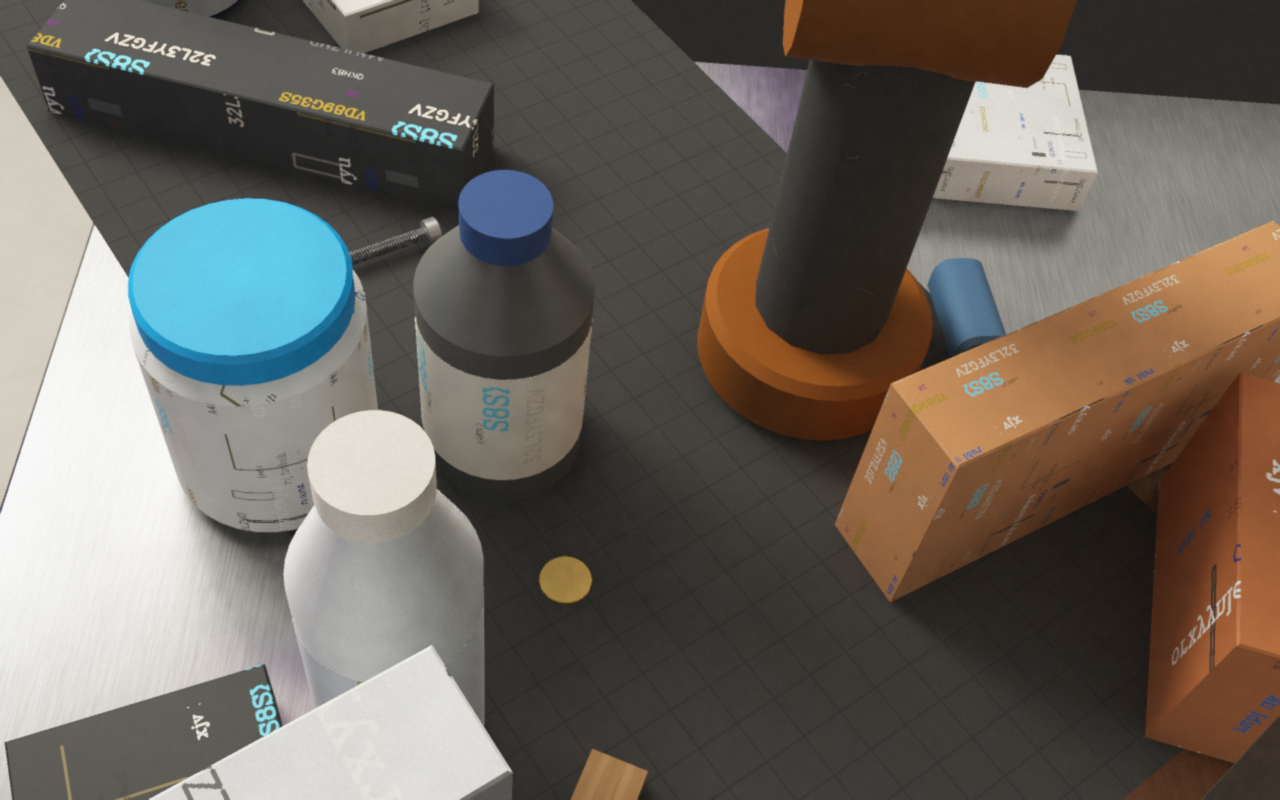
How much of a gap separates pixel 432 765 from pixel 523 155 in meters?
0.396

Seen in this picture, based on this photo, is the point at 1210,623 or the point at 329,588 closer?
the point at 329,588

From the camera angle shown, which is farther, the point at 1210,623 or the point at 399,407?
the point at 399,407

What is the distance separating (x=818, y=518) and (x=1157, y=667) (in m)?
0.133

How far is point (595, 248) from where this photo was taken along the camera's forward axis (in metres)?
0.600

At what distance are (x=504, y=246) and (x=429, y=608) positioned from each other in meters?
0.129

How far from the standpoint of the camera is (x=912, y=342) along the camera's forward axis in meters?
0.539

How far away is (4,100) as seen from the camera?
63.05 inches

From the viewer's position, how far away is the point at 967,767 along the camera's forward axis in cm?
47.4

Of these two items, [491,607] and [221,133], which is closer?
[491,607]

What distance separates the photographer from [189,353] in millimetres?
420

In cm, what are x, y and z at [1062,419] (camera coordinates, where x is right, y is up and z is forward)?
(13.9, -0.6, 45.0)

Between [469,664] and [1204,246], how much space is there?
42.4 cm

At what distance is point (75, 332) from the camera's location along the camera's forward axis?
54.9 centimetres

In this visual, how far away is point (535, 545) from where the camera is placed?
510 mm

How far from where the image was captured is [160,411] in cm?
45.6

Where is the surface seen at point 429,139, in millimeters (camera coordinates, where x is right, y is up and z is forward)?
(-89, 110, 576)
